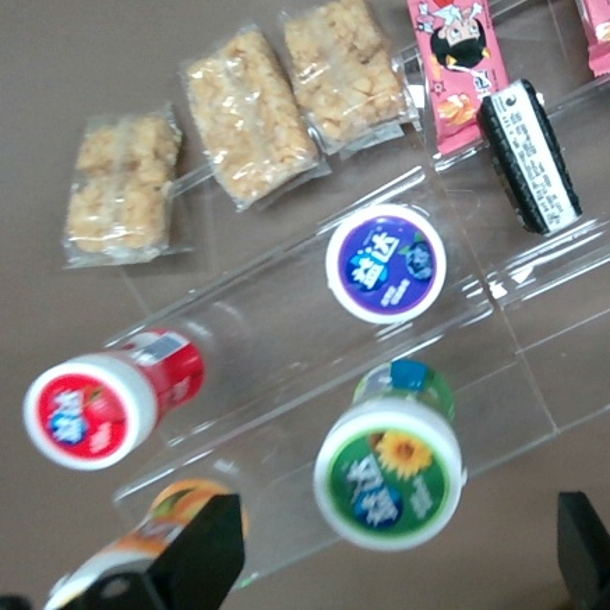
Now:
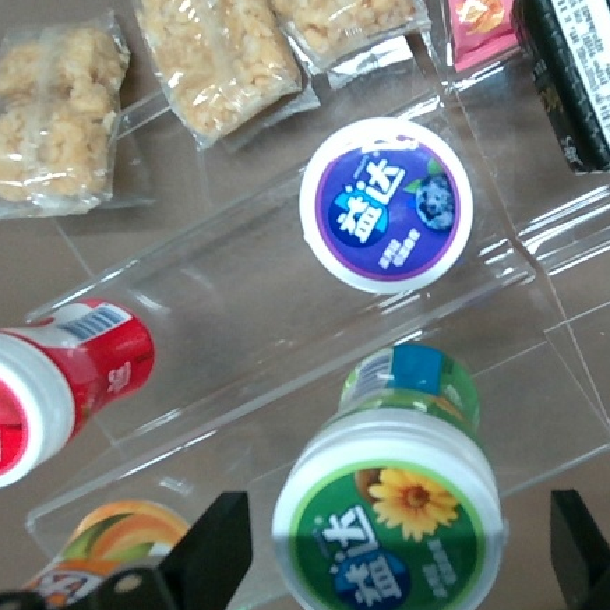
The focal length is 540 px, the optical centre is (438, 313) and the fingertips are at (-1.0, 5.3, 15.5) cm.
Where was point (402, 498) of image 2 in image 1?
[397, 452]
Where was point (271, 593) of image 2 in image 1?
[296, 554]
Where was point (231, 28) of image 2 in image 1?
[265, 120]
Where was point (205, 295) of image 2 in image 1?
[244, 325]
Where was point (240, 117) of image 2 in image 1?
[271, 186]
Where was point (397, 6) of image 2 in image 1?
[393, 104]
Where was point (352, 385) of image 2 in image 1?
[362, 388]
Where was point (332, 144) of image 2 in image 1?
[348, 222]
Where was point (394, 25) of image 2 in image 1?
[391, 117]
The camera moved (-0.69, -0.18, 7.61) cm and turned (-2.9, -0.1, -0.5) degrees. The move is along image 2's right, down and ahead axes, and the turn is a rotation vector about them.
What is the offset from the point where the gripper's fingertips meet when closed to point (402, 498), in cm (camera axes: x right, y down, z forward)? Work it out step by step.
Same point in image 1: (397, 452)
Lens distortion: small
With the camera's turn undone = (397, 452) rotated by (2.9, 0.1, 0.5) degrees = (397, 423)
Shift in y = 423 − 498 = -75 px
Pixels from centre = 423 − 313 = 110 px
Depth = (focal length × move down − pixels from centre × move ahead) / shift = (540 × (-0.18) − 110 × 7.61) / (-75) = (-97.2 − 837.1) / (-75) = -934.3 / (-75) = 12.5 cm
Right of the camera = (x − centre x) × depth / focal length = (402 − 438) × 12.5 / 540 = -0.8 cm
Down from the camera = (y − centre y) × depth / focal length = (498 − 313) × 12.5 / 540 = 4.3 cm
From the fingertips = (right, down, depth) − fingertips = (-0.8, 4.3, 12.5) − (-1.0, 5.3, 15.5) = (0.2, -1.0, -3.0) cm
If I closed now, would that point be between the fingertips? maybe
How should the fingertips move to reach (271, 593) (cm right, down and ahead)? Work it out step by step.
Same point in image 1: (296, 554)
Lens distortion: small
With the camera's turn undone = (296, 554) rotated by (2.9, 0.1, 0.5) degrees = (298, 521)
Shift in y = 521 − 593 = -72 px
Pixels from centre = 521 − 313 = 208 px
Depth = (focal length × move down − pixels from centre × move ahead) / shift = (540 × (-0.18) − 208 × 7.61) / (-72) = (-97.2 − 1582.88) / (-72) = -1680.08 / (-72) = 23.3 cm
Right of the camera ≈ -7.3 cm
Down from the camera ≈ 12.3 cm
From the fingertips = (right, down, depth) − fingertips = (-7.3, 12.3, 23.3) − (-1.0, 5.3, 15.5) = (-6.3, 7.0, 7.8) cm
If I closed now, would that point be between the fingertips? no
